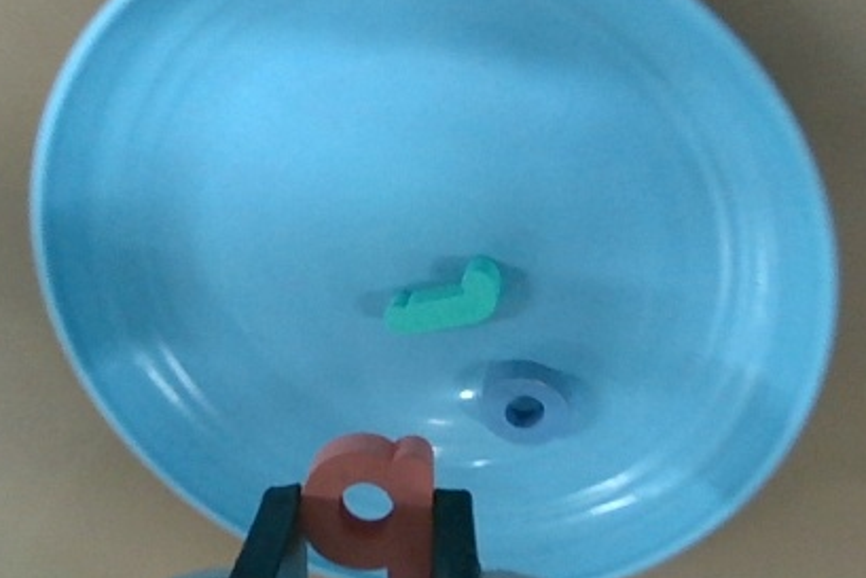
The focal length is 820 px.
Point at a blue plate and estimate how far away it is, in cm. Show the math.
Location: (369, 87)
Endpoints: (35, 157), (838, 300)
Size in the image = sqrt((838 - 35)^2 + (300 - 157)^2) = 816 px
True size: about 19.0 cm
Depth = focal length * true size / size in the image = 820 * 19.0 / 816 = 19.1 cm
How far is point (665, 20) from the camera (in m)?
0.17
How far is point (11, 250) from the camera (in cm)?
24.7
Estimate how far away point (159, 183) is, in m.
0.22
